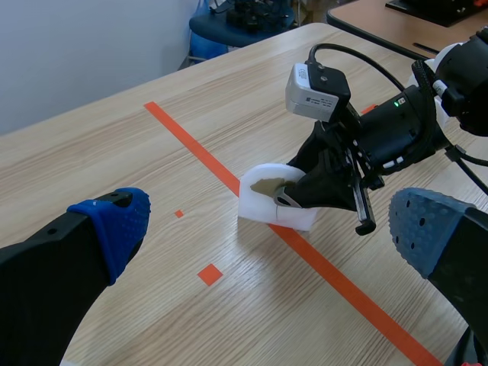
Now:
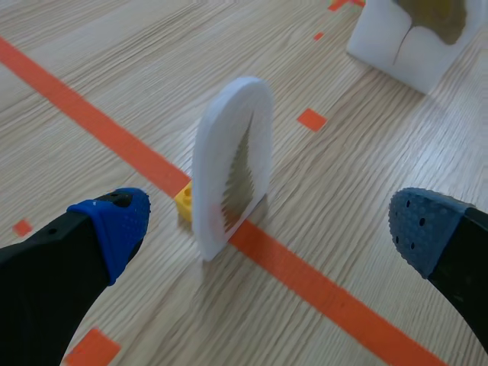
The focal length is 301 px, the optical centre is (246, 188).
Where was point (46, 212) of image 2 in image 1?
[189, 208]
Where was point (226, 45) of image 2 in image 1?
[292, 131]
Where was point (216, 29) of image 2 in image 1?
[287, 120]
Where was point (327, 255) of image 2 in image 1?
[332, 254]
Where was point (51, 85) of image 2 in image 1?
[193, 144]
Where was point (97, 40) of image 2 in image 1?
[218, 120]
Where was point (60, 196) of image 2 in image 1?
[196, 202]
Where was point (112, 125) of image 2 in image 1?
[224, 169]
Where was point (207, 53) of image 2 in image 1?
[280, 135]
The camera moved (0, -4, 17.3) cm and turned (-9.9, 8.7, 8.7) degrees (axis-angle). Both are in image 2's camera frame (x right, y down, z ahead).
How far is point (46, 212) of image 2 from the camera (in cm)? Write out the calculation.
Same point in image 1: (189, 208)
Lens distortion: small
With the camera's turn undone = (189, 208) rotated by (9.9, -8.7, -8.7) degrees = (140, 168)
Shift in x = 140 - 46 = 94 px
Pixels from centre = 140 - 246 = -106 px
Depth = (focal length × move right - pixels from centre × move ahead) / shift = (301 × 0 - (-106) × 17.3) / 94 = (0 - (-1833.8)) / 94 = 1833.8 / 94 = 19.5 cm
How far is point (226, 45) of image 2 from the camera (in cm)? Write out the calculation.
Same point in image 1: (292, 131)
Lens distortion: small
With the camera's turn undone = (292, 131) rotated by (9.9, -8.7, -8.7) degrees = (234, 72)
Shift in y = 72 - 45 = 27 px
Pixels from centre = 72 - 188 = -116 px
Depth = (focal length × move down - pixels from centre × move ahead) / shift = (301 × (-4) - (-116) × 17.3) / 27 = (-1204 - (-2006.8)) / 27 = 802.8 / 27 = 29.7 cm
